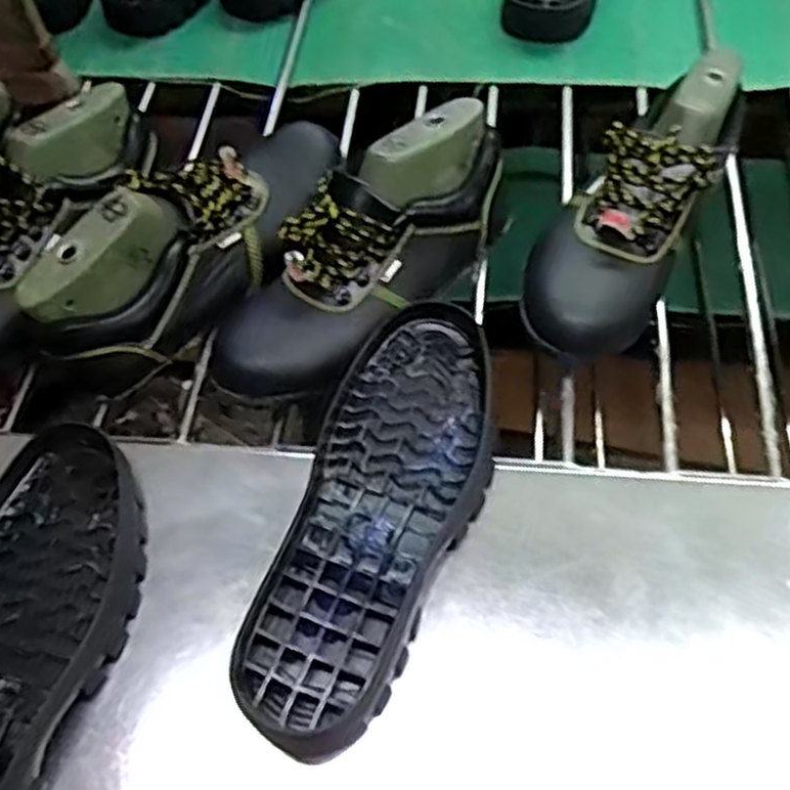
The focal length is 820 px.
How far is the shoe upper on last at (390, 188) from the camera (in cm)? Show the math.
Edges: (207, 379), (496, 137)
Physical size ≈ 28.1 cm
Apparent size = √((496 - 207)² + (379 - 137)²) = 377 px
Distance from the camera = focal length · physical size / apparent size = 820 · 28.1 / 377 = 61.1 cm
